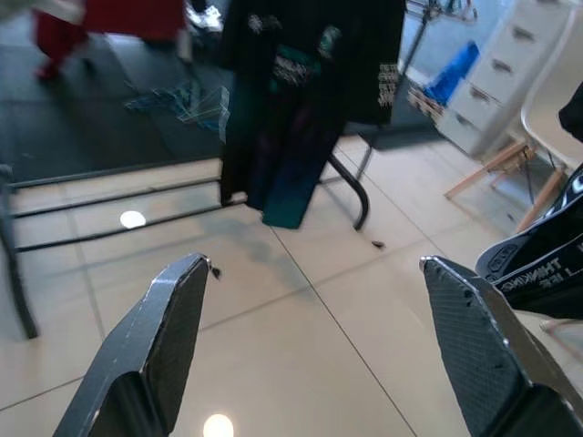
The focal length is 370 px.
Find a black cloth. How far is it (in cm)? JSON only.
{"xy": [312, 63], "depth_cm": 78.5}
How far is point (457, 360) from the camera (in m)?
0.087
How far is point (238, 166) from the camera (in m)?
0.989
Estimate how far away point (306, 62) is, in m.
0.787
